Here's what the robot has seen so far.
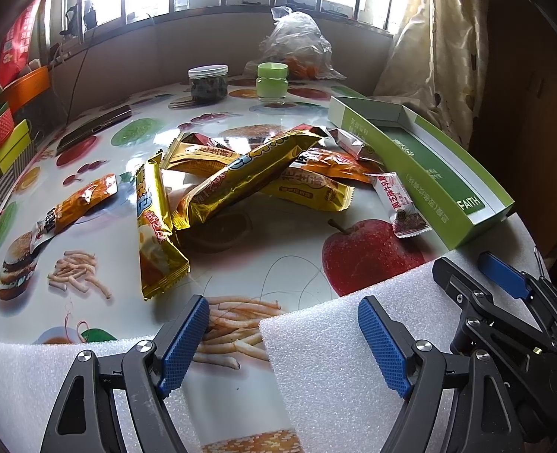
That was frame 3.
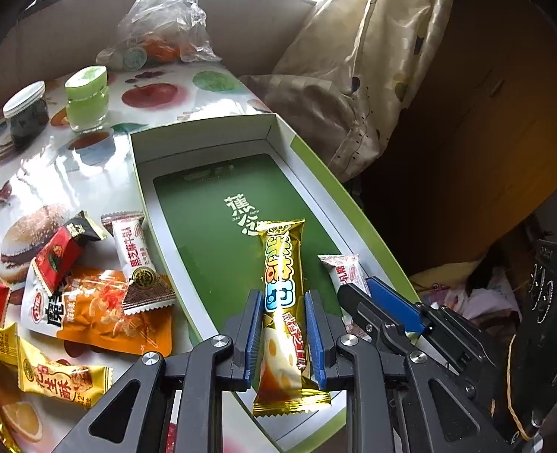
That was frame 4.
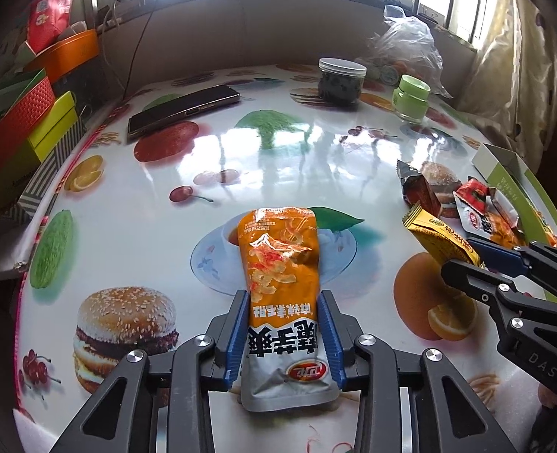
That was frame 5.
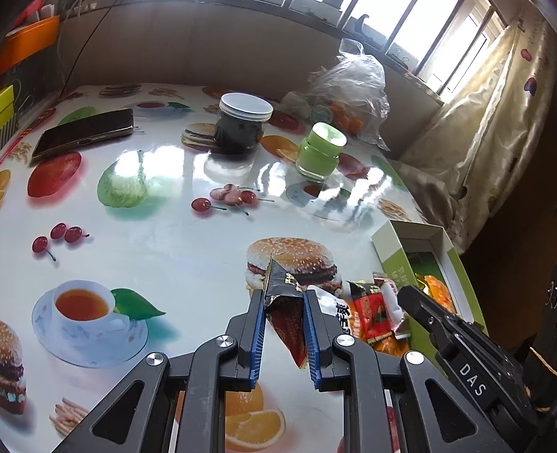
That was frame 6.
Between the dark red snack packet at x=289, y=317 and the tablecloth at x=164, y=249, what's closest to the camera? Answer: The dark red snack packet
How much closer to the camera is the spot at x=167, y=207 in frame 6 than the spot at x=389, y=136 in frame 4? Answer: 32.7 cm
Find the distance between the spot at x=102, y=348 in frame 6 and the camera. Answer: About 10.6 cm
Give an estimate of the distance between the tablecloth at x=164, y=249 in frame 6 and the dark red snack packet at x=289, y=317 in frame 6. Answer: About 12.0 cm
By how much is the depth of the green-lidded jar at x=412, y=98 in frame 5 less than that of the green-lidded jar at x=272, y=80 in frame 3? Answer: 6.5 cm
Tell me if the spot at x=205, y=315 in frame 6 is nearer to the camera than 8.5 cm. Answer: No
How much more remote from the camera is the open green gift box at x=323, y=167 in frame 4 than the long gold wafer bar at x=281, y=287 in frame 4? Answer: About 8.2 cm
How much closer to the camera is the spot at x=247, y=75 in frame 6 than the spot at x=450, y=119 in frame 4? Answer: 9.0 cm
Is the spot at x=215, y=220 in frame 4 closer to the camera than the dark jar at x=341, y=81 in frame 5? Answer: Yes
